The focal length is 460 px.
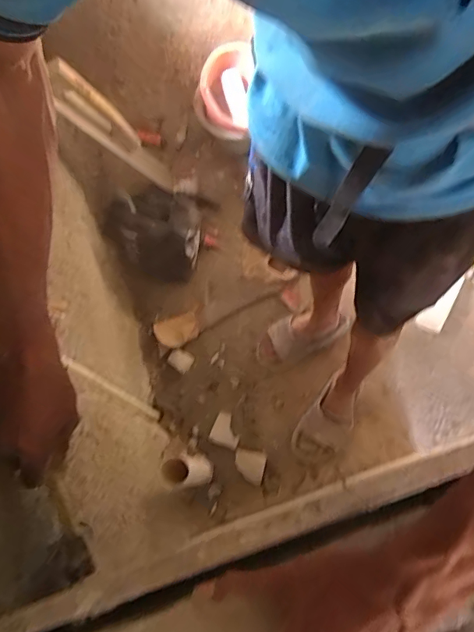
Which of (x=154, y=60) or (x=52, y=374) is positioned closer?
(x=52, y=374)

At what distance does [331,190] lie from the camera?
51.1 cm

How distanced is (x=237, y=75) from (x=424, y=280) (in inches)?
42.26

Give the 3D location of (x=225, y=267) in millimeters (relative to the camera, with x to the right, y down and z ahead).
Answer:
(-37, -147, 1423)

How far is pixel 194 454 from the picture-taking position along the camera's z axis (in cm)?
123.0

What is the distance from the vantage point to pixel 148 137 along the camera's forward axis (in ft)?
5.18

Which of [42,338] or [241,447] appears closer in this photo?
[42,338]

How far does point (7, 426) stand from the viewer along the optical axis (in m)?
0.42

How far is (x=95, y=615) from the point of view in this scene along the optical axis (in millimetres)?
344

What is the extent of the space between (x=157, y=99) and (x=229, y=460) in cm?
117.1

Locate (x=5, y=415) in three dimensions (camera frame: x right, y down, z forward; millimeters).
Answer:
(-207, 89, 414)

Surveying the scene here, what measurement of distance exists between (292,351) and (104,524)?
2.488 ft

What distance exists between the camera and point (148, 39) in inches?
56.16

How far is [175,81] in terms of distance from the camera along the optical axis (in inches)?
60.16

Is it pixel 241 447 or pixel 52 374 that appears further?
pixel 241 447

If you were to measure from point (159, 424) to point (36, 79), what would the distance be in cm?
101.6

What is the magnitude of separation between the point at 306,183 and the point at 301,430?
83.7 cm

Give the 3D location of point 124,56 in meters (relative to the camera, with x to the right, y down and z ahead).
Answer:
(-0.347, -0.802, 1.433)

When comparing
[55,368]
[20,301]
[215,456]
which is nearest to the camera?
[20,301]

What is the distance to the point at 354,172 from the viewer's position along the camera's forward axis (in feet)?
1.45

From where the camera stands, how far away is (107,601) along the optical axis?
1.125ft

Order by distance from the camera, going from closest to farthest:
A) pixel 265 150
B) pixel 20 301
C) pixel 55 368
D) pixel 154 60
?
pixel 20 301
pixel 55 368
pixel 265 150
pixel 154 60

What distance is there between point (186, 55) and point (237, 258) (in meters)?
0.67
